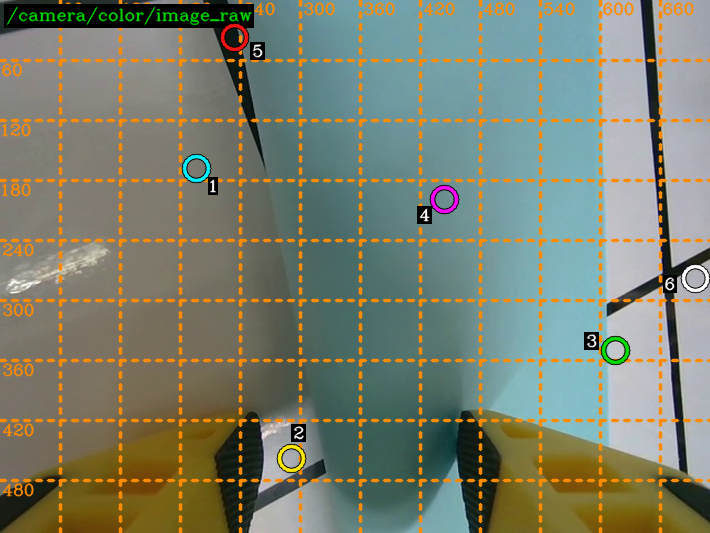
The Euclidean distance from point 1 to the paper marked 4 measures 5.2 cm.
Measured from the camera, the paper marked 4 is 9.7 cm away.
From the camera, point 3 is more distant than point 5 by 5.2 cm.
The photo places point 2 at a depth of 9.8 cm.
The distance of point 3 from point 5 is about 12.8 cm.
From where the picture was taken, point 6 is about 13.4 cm away.
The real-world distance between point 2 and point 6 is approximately 13.1 cm.
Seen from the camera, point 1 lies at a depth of 7.9 cm.
